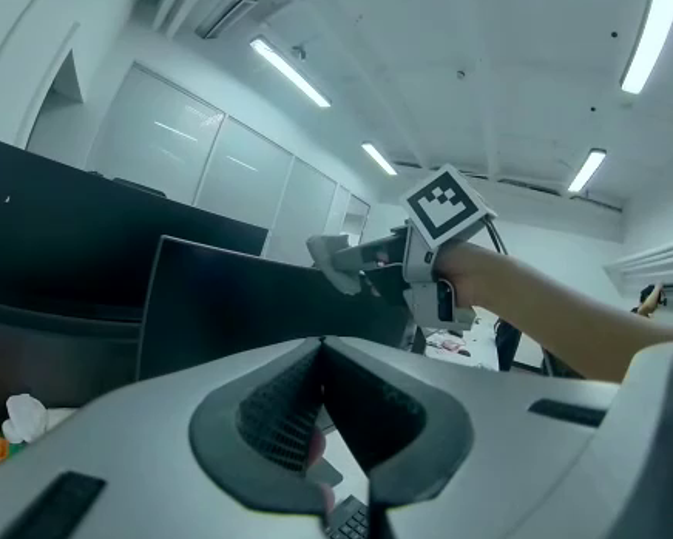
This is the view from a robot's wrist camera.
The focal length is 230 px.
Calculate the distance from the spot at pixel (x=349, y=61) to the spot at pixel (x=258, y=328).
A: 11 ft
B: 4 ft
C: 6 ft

A

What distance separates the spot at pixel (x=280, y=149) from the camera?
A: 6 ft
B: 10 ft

B

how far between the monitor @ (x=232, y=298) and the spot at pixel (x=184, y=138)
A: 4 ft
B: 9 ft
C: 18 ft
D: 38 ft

B

